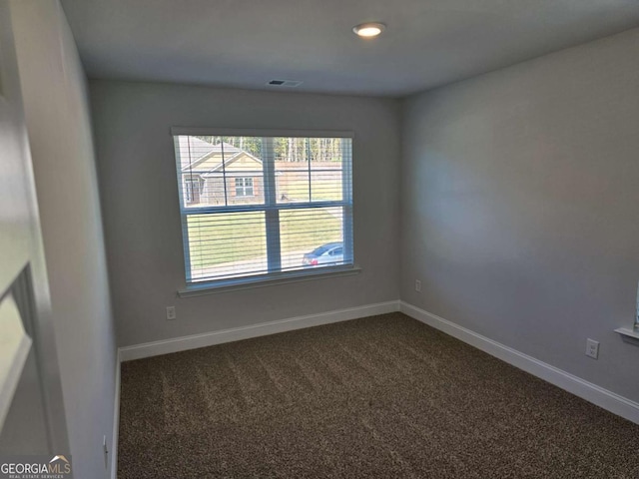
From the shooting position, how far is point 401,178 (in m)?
4.32

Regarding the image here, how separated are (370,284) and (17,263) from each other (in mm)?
4034

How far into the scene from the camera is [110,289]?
318 cm

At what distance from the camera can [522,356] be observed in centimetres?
315

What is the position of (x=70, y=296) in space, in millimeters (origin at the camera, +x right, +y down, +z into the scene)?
(-784, 181, 1266)

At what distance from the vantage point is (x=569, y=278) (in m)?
2.75

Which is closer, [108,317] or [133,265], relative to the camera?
[108,317]

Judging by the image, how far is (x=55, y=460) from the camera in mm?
600

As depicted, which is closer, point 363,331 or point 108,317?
point 108,317

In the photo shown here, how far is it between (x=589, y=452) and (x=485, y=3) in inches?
94.2

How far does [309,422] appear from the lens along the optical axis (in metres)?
2.54

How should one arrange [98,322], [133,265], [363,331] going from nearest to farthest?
[98,322]
[133,265]
[363,331]

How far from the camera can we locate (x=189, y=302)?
363 cm

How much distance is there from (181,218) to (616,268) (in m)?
3.22

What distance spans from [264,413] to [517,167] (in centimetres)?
255

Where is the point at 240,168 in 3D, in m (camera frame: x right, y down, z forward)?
(-0.72, -0.65, 3.66)

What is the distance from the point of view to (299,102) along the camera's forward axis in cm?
378

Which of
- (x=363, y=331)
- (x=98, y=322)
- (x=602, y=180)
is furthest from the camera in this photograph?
(x=363, y=331)

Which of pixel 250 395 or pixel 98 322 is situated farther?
pixel 250 395

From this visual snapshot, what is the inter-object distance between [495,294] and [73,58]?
10.9ft

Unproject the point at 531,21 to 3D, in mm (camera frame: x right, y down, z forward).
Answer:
(1110, -1142, 2105)

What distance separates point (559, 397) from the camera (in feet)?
9.00

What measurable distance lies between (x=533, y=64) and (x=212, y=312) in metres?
3.27
